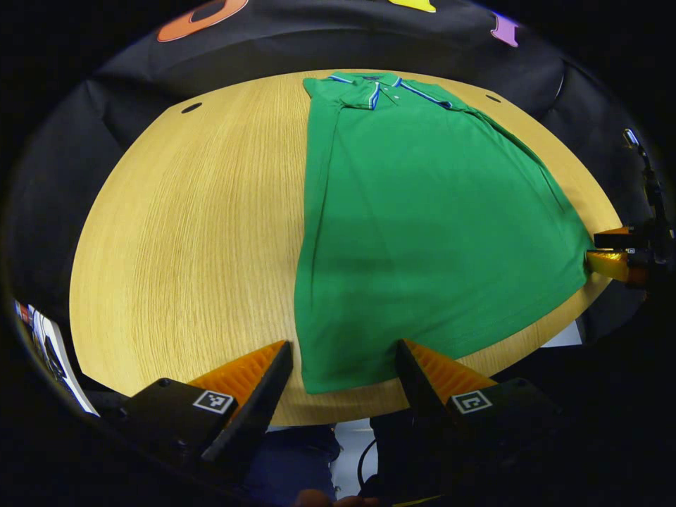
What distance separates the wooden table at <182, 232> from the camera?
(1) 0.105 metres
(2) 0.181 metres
(2)
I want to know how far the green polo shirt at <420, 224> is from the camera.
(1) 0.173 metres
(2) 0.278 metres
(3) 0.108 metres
(1)
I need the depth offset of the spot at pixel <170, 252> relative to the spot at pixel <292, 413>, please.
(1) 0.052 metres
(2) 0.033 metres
(1)
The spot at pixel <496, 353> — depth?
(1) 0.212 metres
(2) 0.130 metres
(2)
